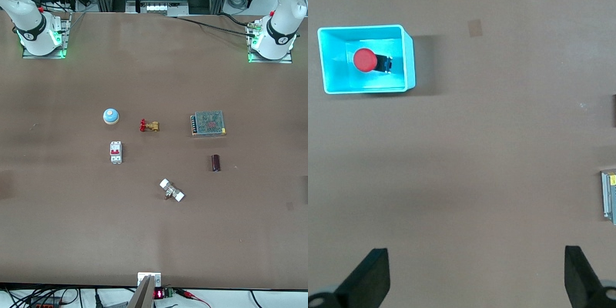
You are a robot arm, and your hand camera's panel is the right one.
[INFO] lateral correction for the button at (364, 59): left
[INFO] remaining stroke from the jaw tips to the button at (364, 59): 33.6 cm
